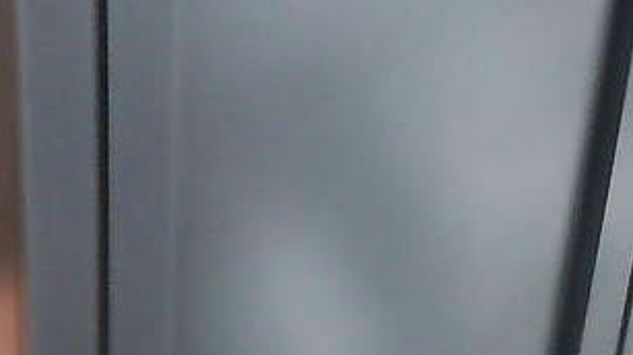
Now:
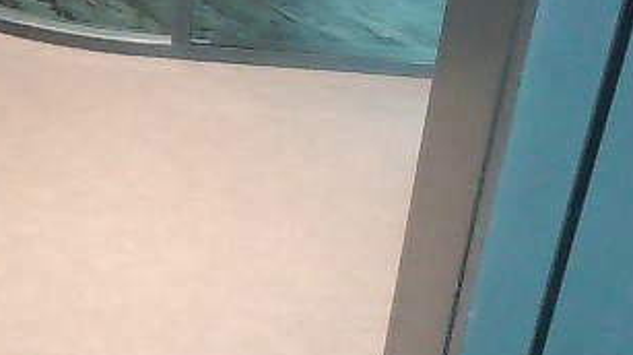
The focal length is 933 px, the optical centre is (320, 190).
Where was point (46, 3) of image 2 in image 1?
out of view
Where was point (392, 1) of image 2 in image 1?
hidden
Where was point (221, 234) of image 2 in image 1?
out of view
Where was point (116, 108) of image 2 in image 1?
out of view
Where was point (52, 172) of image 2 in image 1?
out of view
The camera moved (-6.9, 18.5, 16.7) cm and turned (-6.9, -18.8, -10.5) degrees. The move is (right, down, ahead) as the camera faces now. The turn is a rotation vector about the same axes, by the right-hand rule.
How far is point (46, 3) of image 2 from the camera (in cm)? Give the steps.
Same point in image 1: out of view, so can't triangulate
Estimated depth ≈ 247.9 cm
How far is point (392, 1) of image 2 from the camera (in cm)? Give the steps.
Same point in image 1: hidden, so can't triangulate
Estimated depth ≈ 253.6 cm
